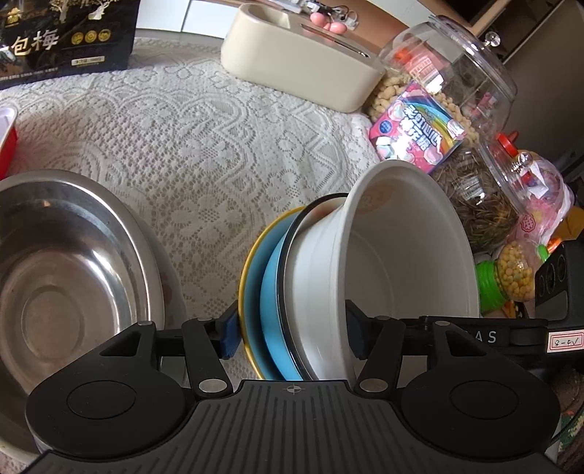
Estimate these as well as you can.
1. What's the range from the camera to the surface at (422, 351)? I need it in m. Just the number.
0.088
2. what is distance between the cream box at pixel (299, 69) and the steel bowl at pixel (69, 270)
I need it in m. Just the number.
0.366
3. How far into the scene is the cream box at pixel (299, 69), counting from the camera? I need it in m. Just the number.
0.334
